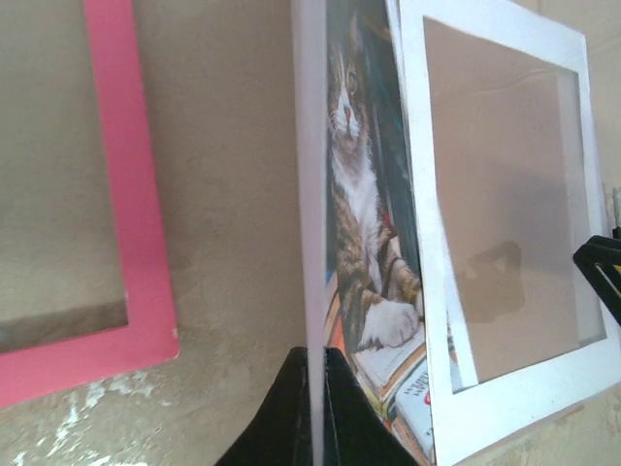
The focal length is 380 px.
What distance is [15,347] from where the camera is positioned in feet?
0.545

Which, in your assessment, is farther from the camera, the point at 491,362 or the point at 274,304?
the point at 491,362

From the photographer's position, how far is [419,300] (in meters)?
0.283

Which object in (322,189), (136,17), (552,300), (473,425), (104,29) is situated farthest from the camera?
(552,300)

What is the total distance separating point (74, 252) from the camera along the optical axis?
180mm

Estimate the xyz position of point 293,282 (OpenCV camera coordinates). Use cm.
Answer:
(-1.1, 2.9, 23.5)

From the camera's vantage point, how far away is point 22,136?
6.81 inches

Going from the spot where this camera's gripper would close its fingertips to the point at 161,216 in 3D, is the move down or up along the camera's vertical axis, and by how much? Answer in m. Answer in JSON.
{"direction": "up", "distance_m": 0.043}

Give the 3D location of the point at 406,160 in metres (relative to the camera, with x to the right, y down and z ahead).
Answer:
(0.071, -0.055, 0.286)

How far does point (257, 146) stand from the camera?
9.05 inches

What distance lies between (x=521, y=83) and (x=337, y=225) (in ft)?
0.888

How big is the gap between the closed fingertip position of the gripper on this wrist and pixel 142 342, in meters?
0.118

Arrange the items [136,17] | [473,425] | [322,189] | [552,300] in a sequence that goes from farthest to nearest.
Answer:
[552,300] > [473,425] > [322,189] > [136,17]

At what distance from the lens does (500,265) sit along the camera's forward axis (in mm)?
335

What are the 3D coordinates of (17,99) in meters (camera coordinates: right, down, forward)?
(-0.136, -0.062, 0.173)

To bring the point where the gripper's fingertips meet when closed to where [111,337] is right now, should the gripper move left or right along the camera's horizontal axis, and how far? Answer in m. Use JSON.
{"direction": "left", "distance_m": 0.093}

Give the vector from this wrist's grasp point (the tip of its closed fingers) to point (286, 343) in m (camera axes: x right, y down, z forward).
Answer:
(-0.017, 0.032, 0.135)

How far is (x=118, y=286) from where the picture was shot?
0.617 ft

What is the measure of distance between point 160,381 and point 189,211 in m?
0.090

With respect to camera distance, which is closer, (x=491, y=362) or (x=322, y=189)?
(x=322, y=189)

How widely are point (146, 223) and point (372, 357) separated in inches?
6.58

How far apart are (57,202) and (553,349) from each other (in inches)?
16.69

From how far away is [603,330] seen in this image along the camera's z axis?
0.419 meters

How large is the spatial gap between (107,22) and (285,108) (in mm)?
104

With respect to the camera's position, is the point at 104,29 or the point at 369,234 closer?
the point at 104,29

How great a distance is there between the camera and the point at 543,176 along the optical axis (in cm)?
38.1
